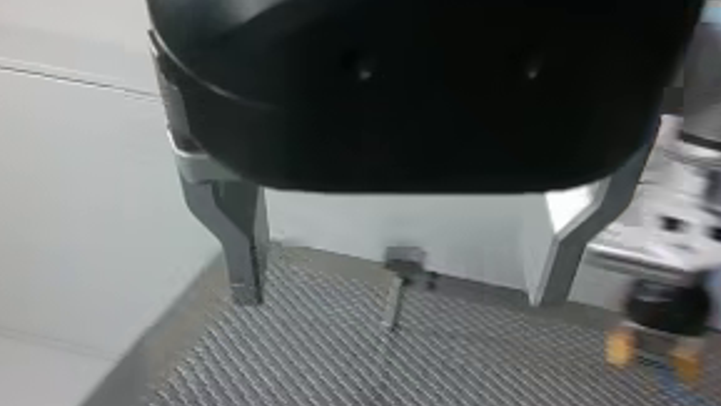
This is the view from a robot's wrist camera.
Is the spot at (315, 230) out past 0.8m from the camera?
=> Yes.
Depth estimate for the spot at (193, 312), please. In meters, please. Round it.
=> Roughly 0.9m from the viewpoint.
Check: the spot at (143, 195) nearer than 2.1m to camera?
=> Yes.
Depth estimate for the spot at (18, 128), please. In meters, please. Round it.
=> Approximately 1.6m.
